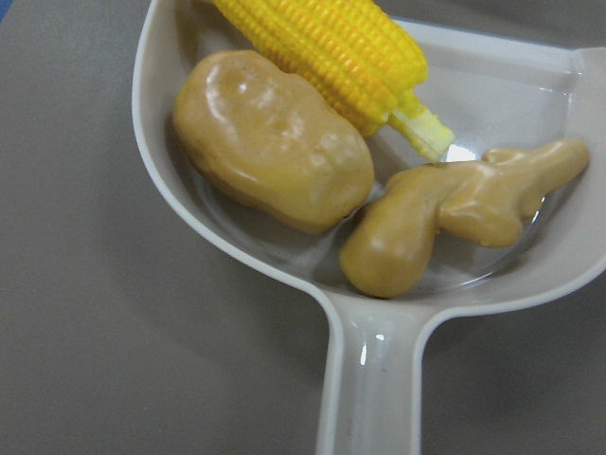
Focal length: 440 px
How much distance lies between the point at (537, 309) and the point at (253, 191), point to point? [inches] 6.1
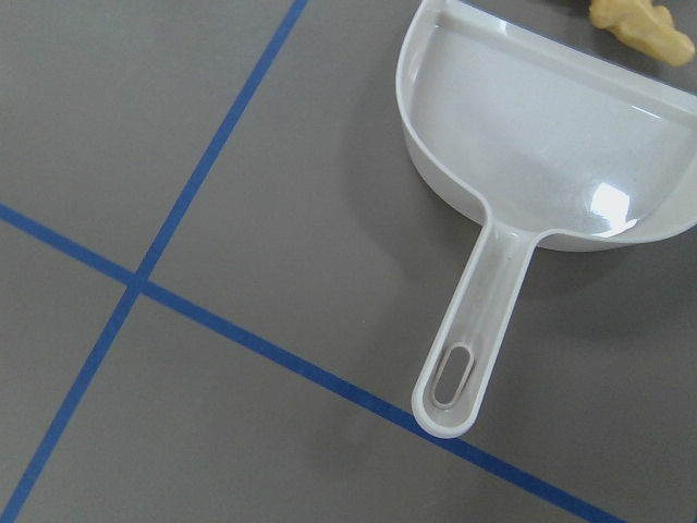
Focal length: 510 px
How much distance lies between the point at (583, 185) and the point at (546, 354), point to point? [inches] 4.8
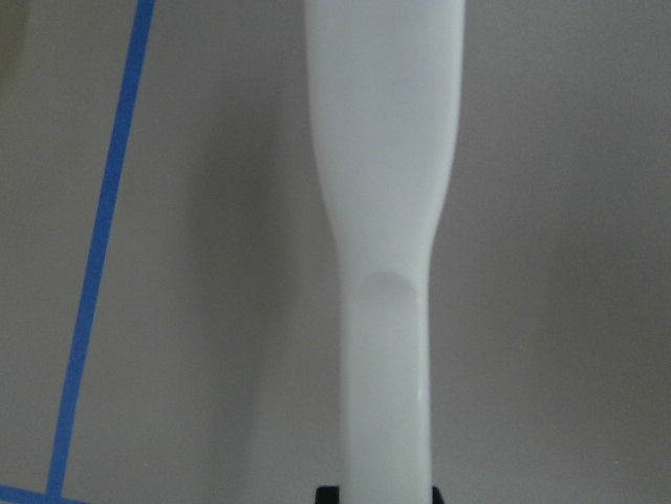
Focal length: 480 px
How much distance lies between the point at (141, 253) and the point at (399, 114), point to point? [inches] 8.5
